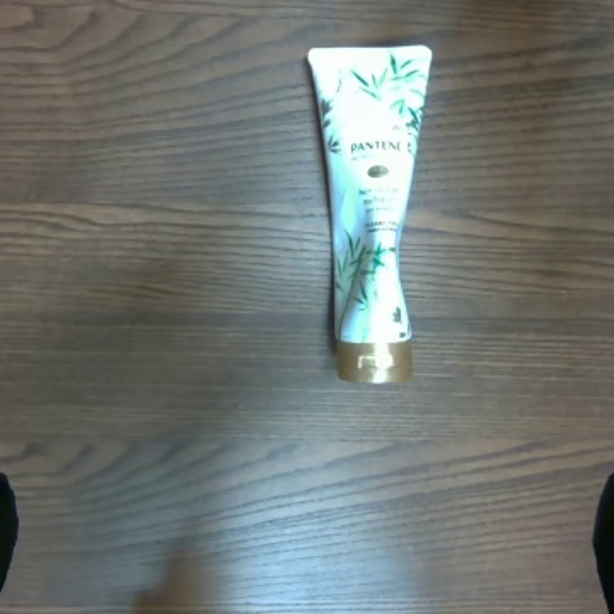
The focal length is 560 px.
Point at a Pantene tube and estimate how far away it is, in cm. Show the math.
Location: (370, 79)
Opposite edges: (370, 48), (370, 381)
Size in pixels = 381 - 48 = 333 px
True size ≈ 20.9 cm
Depth = focal length · true size / size in pixels = 560 · 20.9 / 333 = 35.1 cm
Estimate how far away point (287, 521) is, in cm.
39.7
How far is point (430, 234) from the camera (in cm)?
38.0
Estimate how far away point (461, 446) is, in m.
0.399
